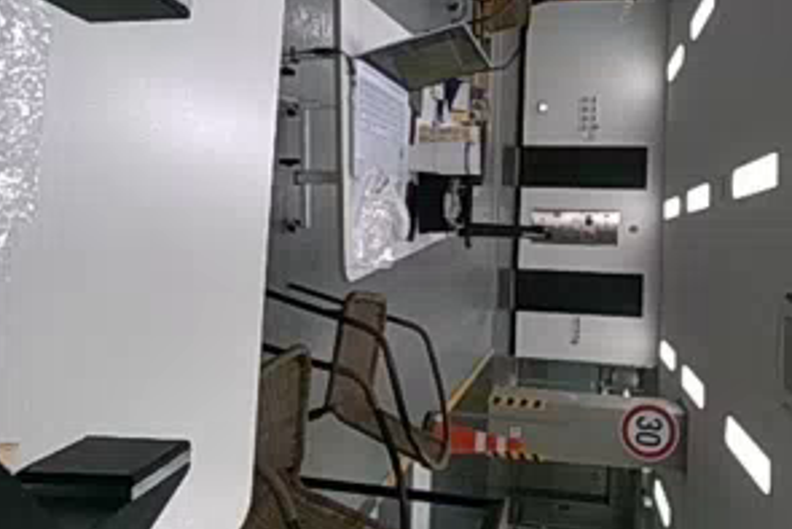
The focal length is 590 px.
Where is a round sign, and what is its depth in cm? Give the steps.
Location: (648, 428)
Endpoints: (621, 433), (677, 433)
Apparent size = 677 − 621 = 56 px
Real size ≈ 43.6 cm
Depth = focal length × real size / apparent size = 590 × 43.6 / 56 = 459.4 cm
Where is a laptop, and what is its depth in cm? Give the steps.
Location: (436, 57)
Endpoints: (353, 149), (455, 24)
Apparent size = √((455 − 353)² + (149 − 24)²) = 161 px
Real size ≈ 32.1 cm
Depth = focal length × real size / apparent size = 590 × 32.1 / 161 = 117.6 cm
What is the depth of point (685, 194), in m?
8.274
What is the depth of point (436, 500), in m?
2.003
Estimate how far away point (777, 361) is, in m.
4.396
